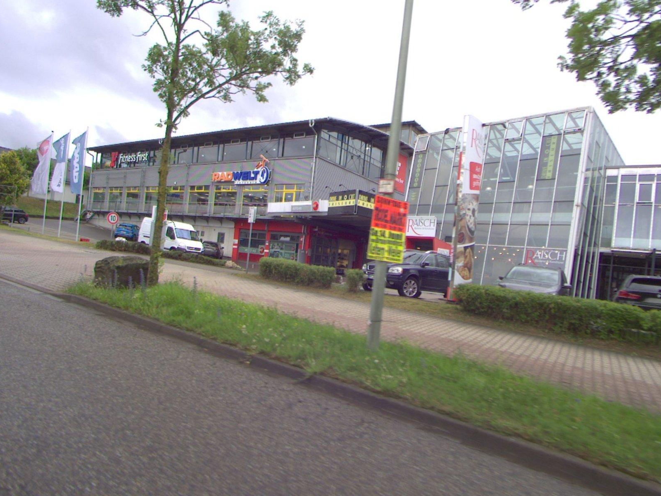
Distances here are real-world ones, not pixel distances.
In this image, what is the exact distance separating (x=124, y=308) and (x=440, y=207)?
74.5 ft

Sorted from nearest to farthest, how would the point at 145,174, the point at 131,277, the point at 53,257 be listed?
1. the point at 131,277
2. the point at 53,257
3. the point at 145,174

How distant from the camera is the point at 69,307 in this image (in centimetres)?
753

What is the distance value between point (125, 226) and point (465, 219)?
39.0 meters

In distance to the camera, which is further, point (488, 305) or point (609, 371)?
point (488, 305)

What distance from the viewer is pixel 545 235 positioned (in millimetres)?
25090

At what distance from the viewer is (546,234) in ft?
82.2

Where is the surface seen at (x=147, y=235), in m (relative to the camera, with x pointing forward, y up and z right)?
(28.56, 0.82, -12.49)

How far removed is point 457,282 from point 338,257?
97.9 ft

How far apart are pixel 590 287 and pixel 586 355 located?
60.3ft

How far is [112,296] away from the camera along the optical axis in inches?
313

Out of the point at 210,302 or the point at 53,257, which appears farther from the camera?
the point at 53,257

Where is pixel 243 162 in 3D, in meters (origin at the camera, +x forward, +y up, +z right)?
(38.97, 7.69, -8.08)

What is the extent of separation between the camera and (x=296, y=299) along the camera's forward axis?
36.3 feet

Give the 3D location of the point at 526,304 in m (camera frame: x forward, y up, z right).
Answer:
(9.95, -1.36, 4.90)

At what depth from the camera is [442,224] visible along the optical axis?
26486 mm

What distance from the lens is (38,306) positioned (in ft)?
23.9

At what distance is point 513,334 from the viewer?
920cm

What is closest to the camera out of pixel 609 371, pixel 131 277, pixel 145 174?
pixel 609 371

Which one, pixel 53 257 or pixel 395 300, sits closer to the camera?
pixel 395 300

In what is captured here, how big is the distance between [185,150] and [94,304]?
4843 centimetres

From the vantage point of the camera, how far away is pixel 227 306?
24.1 feet

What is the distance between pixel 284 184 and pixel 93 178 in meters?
34.0
